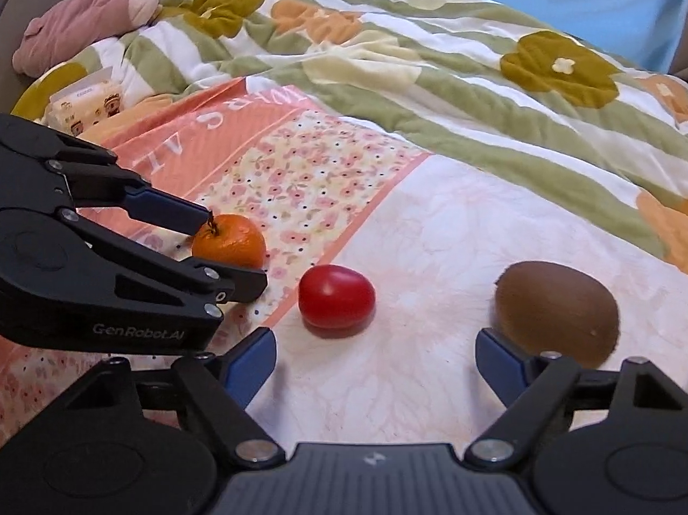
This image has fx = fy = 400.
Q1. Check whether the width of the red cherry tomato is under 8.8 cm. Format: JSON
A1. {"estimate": true}

